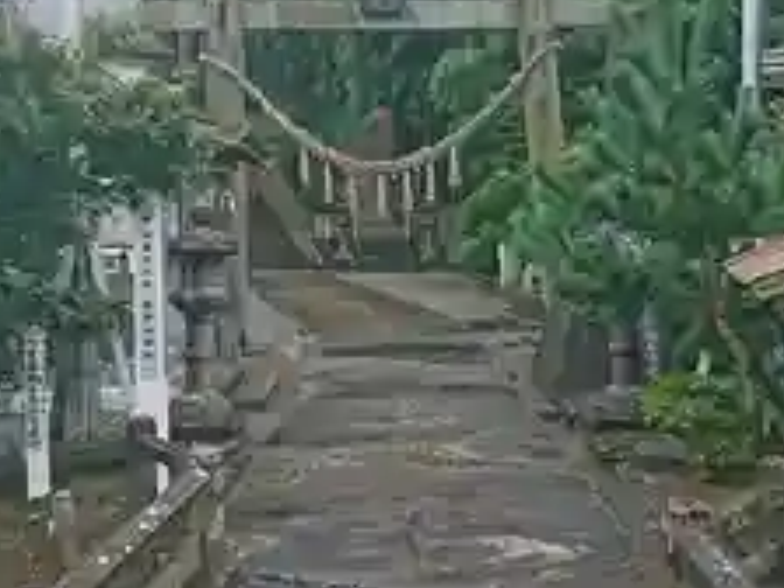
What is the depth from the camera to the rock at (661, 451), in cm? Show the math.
Opposite edges: (634, 452), (688, 453)
Real size across the line of sight: about 36.1 cm
Size in the image = sqrt((688 - 634)^2 + (453 - 452)^2) = 54 px
Focal length: about 1860 px
Distance = focal length * real size / size in the image = 1860 * 36.1 / 54 = 1243.4 cm
